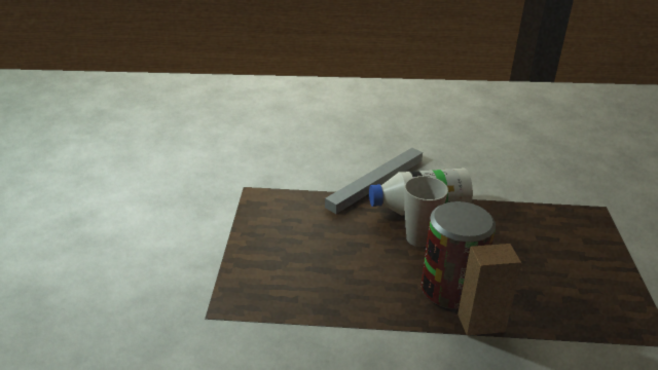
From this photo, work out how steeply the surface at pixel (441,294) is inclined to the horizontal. 90°
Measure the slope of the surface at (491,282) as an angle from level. 90°
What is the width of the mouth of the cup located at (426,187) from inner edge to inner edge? 0.053m
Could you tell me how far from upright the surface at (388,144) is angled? 90°
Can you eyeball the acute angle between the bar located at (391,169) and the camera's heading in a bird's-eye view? 42°
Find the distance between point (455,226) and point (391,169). 0.286m
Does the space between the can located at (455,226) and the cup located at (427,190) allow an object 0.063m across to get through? no
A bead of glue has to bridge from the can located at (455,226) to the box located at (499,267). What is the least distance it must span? 0.005m
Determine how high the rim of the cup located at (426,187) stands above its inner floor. 0.080m
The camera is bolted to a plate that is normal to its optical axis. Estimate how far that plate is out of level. 56°
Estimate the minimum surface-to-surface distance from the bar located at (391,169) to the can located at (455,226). 0.170m
